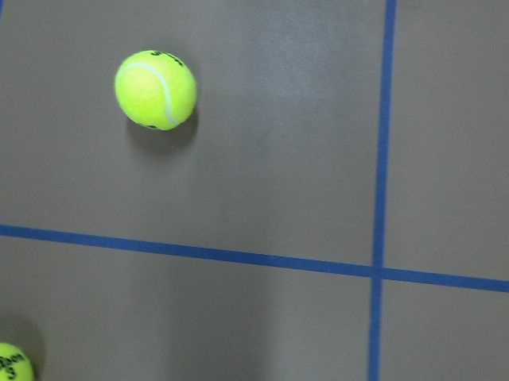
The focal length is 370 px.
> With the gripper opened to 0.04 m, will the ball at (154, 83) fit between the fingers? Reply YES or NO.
NO.
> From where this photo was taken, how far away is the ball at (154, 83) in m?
Close to 0.298 m.
